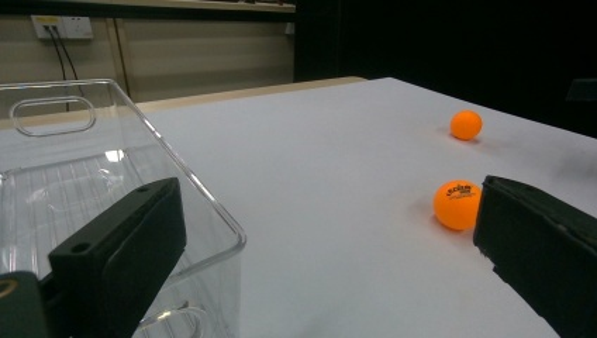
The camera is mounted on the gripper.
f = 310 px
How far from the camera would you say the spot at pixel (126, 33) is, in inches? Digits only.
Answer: 50.3
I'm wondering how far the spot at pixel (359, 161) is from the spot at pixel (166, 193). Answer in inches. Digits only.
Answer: 11.2
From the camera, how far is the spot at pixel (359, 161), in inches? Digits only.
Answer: 13.5
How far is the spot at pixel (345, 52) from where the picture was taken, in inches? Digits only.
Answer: 51.1
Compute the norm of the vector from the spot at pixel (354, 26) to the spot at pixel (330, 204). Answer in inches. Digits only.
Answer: 45.5
